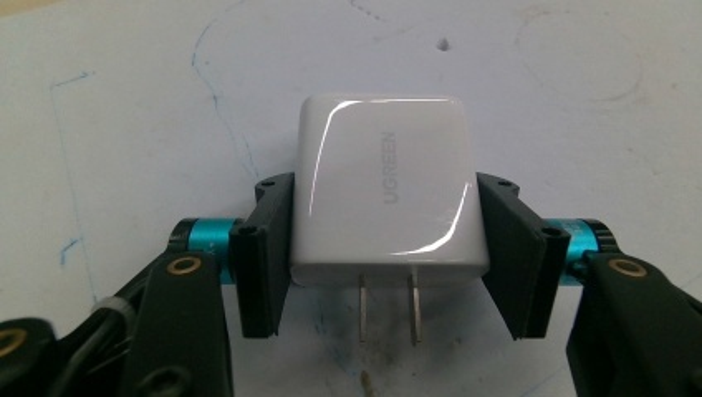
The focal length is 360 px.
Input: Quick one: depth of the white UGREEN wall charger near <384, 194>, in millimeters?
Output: Around 86 mm
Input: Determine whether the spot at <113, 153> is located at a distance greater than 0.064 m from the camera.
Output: Yes
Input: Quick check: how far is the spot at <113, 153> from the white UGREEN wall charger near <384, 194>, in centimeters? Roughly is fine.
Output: Around 10 cm
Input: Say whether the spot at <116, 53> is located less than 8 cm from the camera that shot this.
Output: No
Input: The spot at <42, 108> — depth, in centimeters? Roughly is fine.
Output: Around 13 cm
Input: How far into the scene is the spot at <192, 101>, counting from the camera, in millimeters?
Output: Around 132 mm
